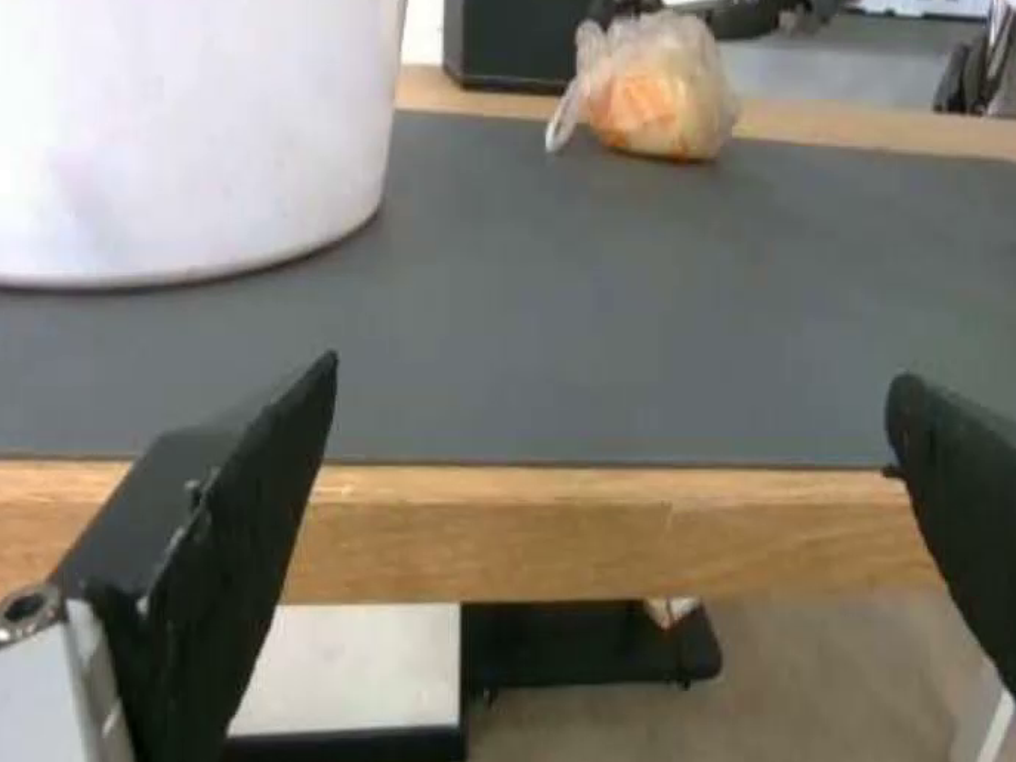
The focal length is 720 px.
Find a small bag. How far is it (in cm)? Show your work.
Position in the image: (651, 89)
Edges: (573, 79), (731, 90)
Size in pixels = √((731 - 573)² + (90 - 79)²) = 158 px
True size ≈ 10.1 cm
Depth = focal length · true size / size in pixels = 720 · 10.1 / 158 = 46.0 cm
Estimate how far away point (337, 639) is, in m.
1.002
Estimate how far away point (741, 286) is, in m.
0.311
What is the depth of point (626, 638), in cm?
123.4
